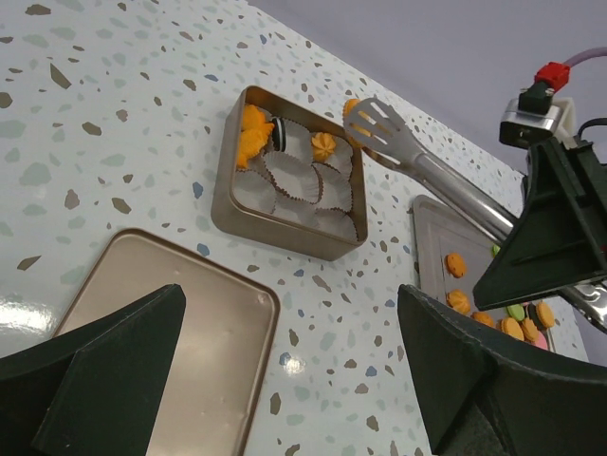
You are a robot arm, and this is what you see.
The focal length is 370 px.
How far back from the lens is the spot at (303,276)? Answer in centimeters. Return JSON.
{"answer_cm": 45.3}
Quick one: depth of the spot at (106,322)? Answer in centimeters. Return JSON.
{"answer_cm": 10.1}
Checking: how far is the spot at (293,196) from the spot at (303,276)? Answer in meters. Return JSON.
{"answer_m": 0.104}
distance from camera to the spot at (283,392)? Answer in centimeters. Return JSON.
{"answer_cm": 37.9}
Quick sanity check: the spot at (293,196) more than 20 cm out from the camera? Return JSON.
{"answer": true}
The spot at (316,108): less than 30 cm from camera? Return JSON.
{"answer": false}
